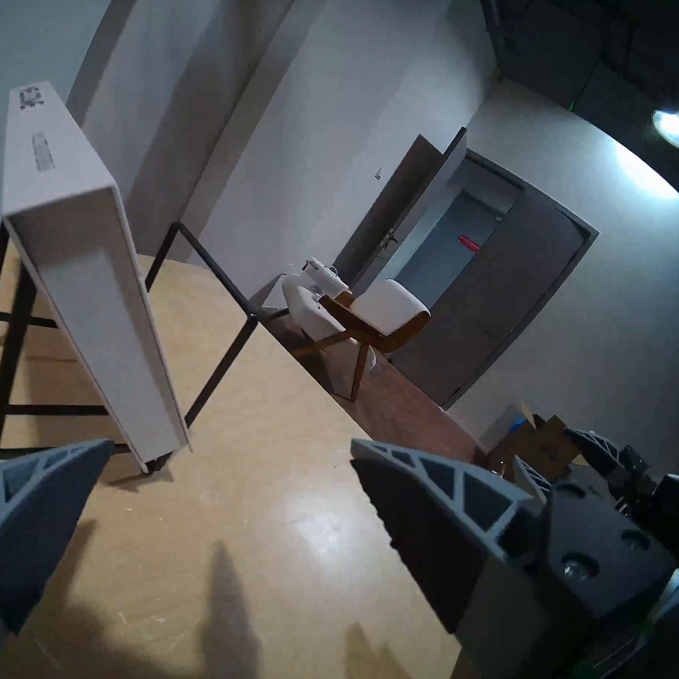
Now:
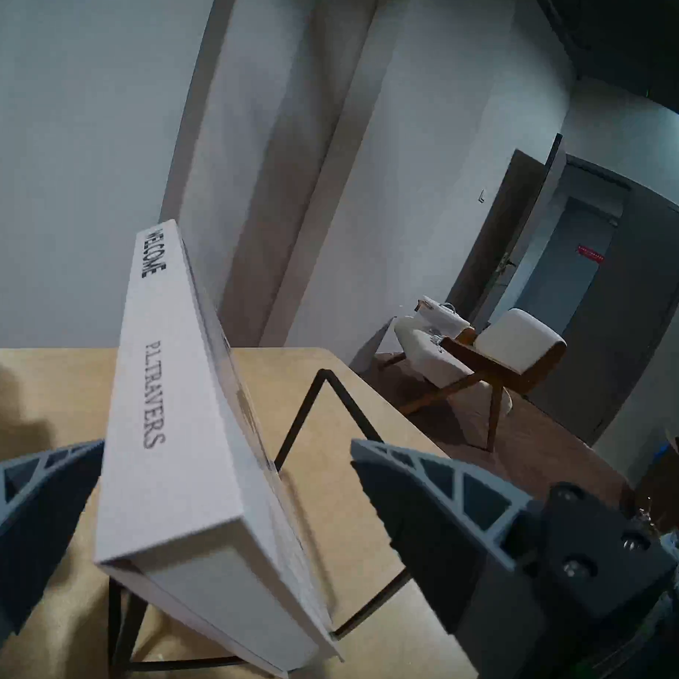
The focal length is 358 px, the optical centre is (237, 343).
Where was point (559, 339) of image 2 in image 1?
[423, 309]
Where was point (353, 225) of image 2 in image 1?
[255, 175]
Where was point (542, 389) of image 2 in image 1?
[405, 353]
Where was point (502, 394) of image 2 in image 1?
[368, 352]
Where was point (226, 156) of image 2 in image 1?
[136, 80]
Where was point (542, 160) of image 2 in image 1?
[442, 149]
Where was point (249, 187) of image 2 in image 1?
[156, 117]
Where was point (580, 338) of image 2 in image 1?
[448, 314]
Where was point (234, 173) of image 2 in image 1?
[142, 99]
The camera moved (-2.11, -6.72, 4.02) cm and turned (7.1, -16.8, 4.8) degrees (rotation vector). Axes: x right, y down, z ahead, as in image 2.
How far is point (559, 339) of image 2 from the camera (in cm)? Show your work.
Same point in image 1: (423, 309)
Lens distortion: too large to triangulate
Depth ≈ 164.2 cm
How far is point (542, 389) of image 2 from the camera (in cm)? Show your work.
Same point in image 1: (405, 353)
Lens distortion: too large to triangulate
Depth ≈ 284.0 cm
